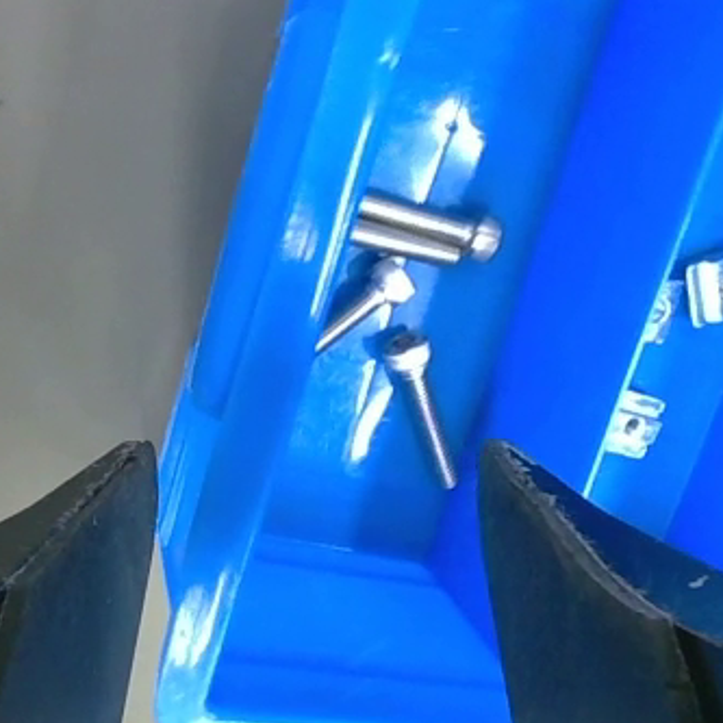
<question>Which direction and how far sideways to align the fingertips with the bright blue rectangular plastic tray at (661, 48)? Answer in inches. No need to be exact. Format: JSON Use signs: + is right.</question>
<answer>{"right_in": 3}</answer>
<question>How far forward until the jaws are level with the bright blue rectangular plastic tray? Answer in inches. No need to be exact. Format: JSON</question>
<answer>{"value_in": 4}</answer>
